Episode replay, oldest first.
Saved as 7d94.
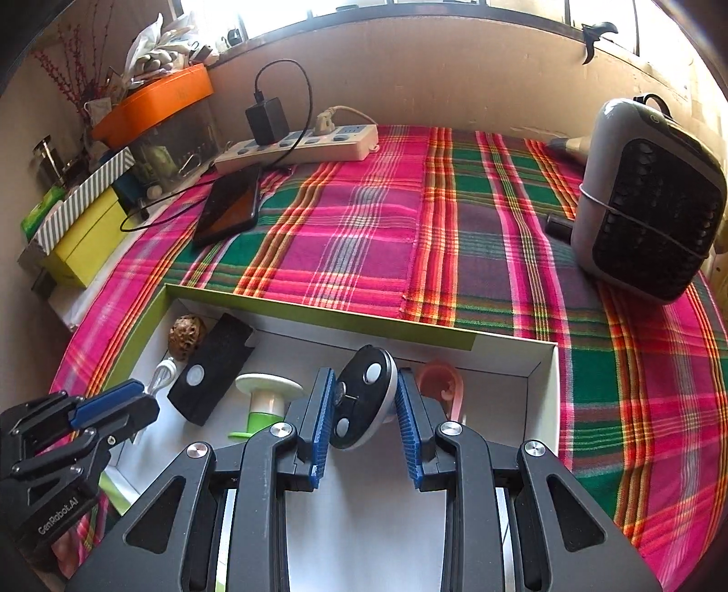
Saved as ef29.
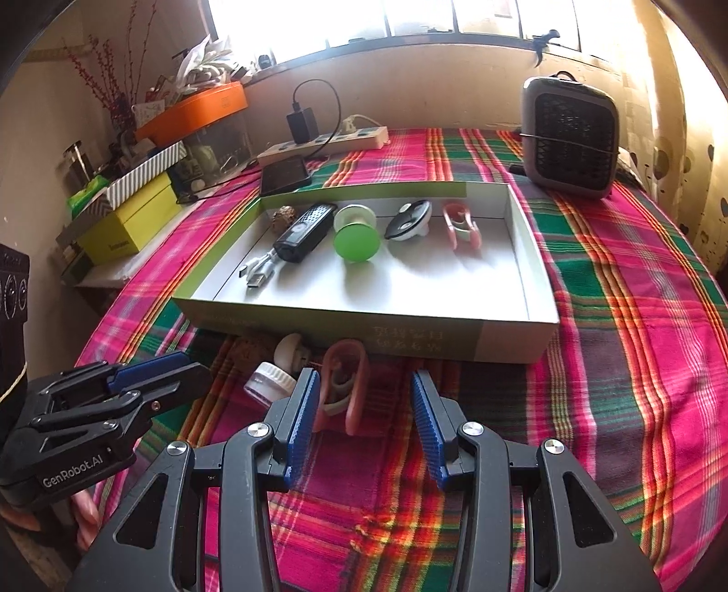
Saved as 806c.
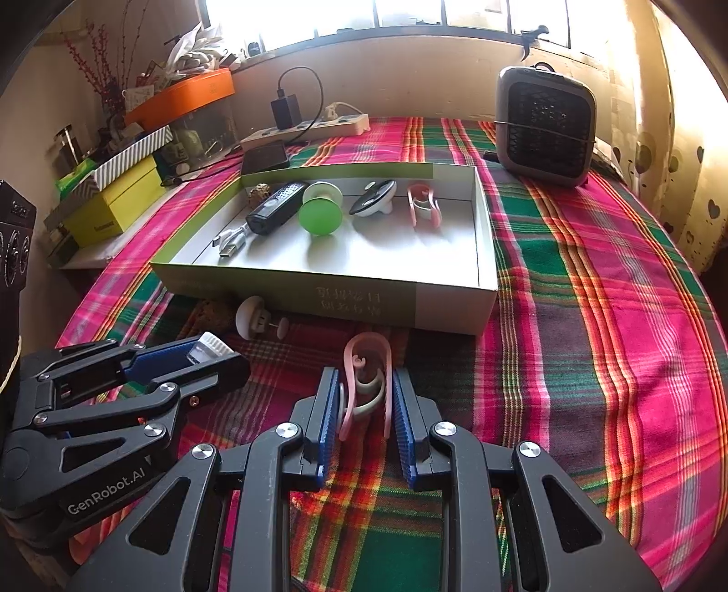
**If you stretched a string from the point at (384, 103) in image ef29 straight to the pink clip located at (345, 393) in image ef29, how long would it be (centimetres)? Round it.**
~60 cm.

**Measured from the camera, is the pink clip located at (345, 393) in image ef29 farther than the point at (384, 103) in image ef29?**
No.

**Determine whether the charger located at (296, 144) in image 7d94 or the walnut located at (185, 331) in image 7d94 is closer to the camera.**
The walnut.

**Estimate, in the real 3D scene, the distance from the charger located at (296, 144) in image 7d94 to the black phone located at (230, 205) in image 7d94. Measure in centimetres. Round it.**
~12 cm.

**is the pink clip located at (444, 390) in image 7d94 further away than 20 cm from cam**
No.

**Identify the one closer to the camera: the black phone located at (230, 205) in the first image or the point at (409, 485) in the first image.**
The point at (409, 485) in the first image.

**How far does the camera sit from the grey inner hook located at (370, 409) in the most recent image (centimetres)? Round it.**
~11 cm.

